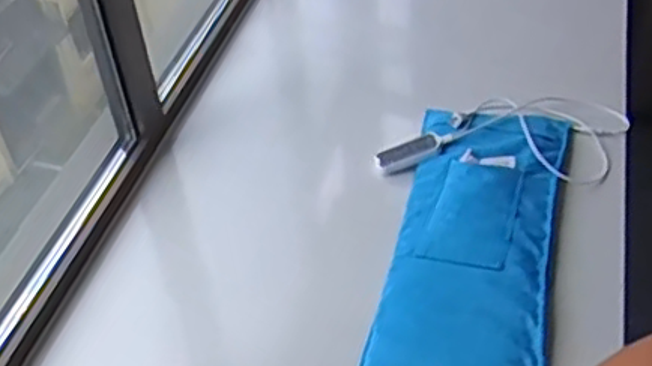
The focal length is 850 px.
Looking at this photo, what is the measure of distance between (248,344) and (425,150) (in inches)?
31.03

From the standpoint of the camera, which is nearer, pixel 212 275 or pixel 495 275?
pixel 495 275

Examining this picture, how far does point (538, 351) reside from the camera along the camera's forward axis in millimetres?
1179

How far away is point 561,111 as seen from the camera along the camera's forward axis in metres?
1.614

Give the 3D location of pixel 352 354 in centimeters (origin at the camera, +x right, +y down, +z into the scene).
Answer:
(6.7, 43.7, 216.9)

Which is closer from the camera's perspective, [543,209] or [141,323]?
[543,209]

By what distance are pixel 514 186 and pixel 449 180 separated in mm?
118

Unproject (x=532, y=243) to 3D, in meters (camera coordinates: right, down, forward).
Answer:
(0.328, 0.097, 1.336)

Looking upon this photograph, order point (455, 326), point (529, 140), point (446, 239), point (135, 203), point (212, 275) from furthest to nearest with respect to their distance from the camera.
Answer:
point (212, 275) → point (135, 203) → point (529, 140) → point (446, 239) → point (455, 326)

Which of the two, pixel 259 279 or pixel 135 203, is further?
pixel 259 279

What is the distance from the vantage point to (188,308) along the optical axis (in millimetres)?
1975

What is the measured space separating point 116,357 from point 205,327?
20.7cm

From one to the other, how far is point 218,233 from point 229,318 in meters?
0.205

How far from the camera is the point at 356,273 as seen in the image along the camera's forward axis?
2.563m

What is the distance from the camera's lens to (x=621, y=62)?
2.364 m

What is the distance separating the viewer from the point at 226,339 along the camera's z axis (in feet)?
6.661

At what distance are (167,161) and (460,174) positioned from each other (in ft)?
2.341

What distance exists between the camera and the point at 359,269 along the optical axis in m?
2.604

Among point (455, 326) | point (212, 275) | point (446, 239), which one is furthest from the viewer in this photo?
point (212, 275)

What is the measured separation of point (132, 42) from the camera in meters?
1.493

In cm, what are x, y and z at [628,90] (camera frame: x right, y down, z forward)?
(86.0, -26.3, 236.5)

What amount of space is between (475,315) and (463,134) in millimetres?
416

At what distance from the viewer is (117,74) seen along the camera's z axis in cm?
152.3
